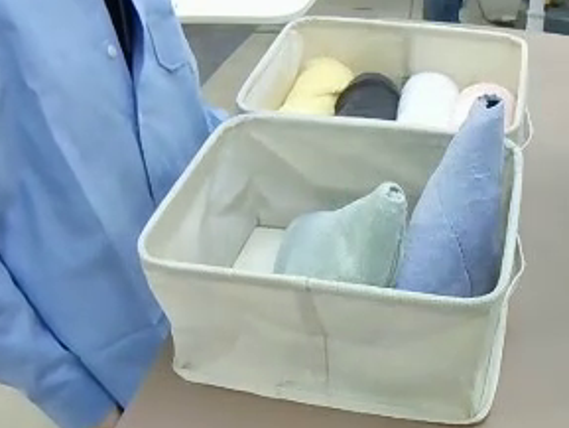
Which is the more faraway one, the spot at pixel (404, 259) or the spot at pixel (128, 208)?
The spot at pixel (128, 208) is further away.
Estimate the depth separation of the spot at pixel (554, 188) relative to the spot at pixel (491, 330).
About 29.5 cm.
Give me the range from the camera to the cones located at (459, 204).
I'd say 54.7 cm.
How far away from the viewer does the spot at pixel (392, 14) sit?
That's 377.0 cm.
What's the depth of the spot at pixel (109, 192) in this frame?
The spot at pixel (109, 192) sits about 71.8 cm away.
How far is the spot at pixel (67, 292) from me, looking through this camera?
I'd estimate 72.5 cm.
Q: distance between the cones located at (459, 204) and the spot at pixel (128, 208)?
I get 35.9 cm.
